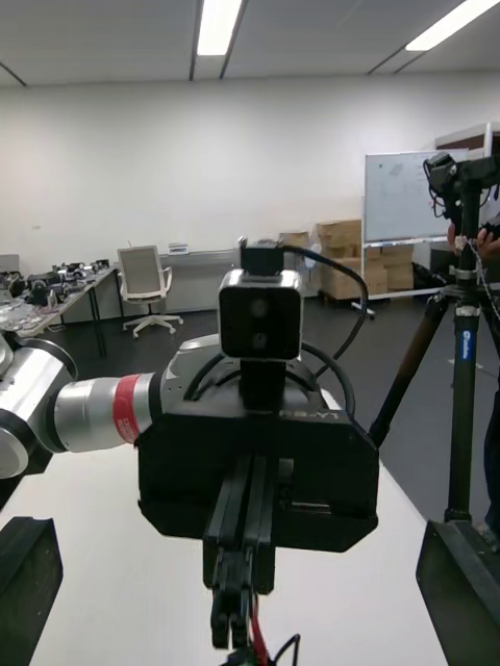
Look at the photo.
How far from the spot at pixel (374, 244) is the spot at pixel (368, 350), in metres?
1.440
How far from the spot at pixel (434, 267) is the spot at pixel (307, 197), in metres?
1.830
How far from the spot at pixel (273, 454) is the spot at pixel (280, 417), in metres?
0.017
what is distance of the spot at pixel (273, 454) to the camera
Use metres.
0.194
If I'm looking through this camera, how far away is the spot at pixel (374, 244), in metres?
4.561
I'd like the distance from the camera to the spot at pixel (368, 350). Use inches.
148.0
